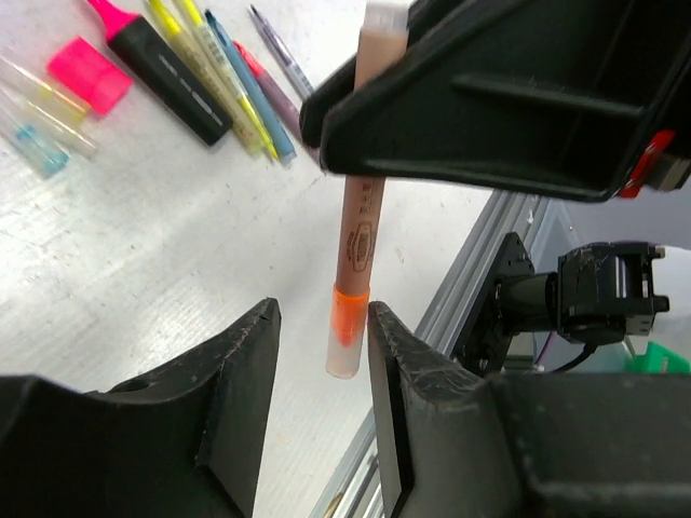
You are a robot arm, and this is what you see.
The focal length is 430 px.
**Question:** How far do the arm's fingertips sit from the orange pen at 364,231?
[A] 11 millimeters
[B] 41 millimeters
[C] 21 millimeters
**Answer:** B

**Question:** Measure the gap from the fingertips to the loose caps at 43,113.
[A] 26 millimeters
[B] 48 millimeters
[C] 168 millimeters
[D] 90 millimeters
**Answer:** C

